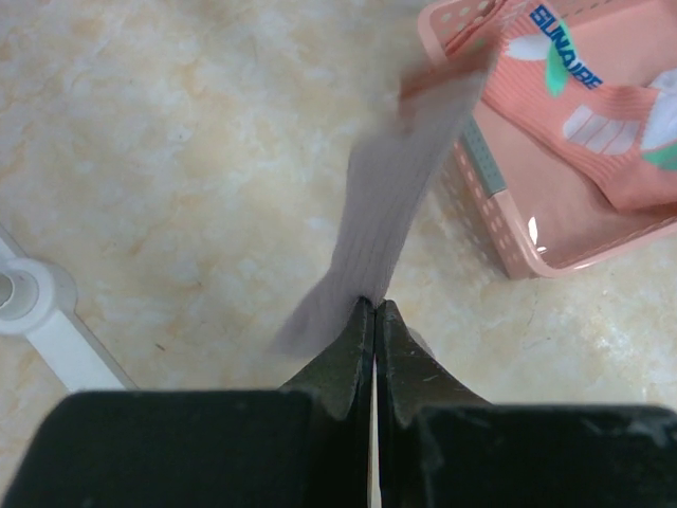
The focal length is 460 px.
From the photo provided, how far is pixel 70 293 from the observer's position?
0.36 metres

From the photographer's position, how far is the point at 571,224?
0.35 m

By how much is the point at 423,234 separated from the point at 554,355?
0.14 meters

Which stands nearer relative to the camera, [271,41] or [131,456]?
[131,456]

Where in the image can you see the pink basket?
(497,212)

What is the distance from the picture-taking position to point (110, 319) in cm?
36.9

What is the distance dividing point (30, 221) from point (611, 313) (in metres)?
0.47

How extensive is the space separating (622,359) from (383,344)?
1.049 ft

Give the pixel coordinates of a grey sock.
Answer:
(397,202)

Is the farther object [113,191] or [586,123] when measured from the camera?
[113,191]

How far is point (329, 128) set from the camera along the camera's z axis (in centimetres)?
39.0

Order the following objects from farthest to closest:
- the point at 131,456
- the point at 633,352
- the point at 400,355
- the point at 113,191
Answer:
the point at 113,191 > the point at 633,352 > the point at 400,355 > the point at 131,456

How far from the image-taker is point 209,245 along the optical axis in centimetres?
37.6

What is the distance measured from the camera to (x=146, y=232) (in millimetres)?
381

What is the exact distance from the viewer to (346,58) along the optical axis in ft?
1.32

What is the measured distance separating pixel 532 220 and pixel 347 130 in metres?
0.17

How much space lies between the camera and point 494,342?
346 mm

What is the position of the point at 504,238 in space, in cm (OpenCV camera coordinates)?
(12.0, -1.1, 32.3)

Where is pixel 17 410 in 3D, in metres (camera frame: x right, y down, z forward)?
(-0.239, 0.117, 0.359)
